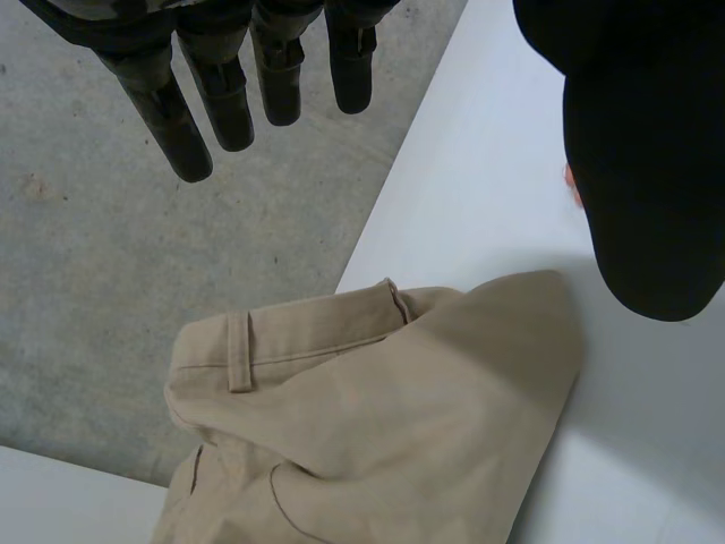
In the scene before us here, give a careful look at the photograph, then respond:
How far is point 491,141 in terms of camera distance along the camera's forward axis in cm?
39.7

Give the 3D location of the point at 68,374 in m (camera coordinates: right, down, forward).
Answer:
(-0.392, 0.131, 0.585)

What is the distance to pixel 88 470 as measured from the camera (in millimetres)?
585

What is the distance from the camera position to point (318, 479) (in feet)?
0.617

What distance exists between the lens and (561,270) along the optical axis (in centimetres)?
24.8

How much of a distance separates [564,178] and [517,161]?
6.7 cm

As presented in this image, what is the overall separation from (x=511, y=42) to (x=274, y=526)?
1.540 feet

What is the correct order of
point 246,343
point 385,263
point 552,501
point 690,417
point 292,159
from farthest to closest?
point 292,159, point 385,263, point 246,343, point 552,501, point 690,417

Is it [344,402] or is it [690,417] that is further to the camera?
[344,402]

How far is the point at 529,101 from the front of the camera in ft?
1.188

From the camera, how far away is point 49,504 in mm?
514

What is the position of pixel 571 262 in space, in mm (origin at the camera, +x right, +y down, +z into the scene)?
(114, -7, 243)

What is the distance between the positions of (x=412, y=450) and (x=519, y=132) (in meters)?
0.275

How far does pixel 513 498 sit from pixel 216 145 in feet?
1.855

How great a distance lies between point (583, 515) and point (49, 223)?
63.9 centimetres

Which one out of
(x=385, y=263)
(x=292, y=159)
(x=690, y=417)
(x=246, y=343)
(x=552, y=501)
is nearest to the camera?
(x=690, y=417)

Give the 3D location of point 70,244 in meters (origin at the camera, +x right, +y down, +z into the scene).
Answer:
(-0.377, -0.041, 0.568)

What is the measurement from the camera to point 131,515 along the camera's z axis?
0.541 meters

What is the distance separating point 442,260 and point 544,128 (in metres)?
0.129

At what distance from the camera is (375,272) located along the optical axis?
534mm

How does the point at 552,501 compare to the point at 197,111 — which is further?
the point at 197,111

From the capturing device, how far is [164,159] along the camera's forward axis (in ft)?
1.932

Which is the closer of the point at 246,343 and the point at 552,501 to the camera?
the point at 552,501
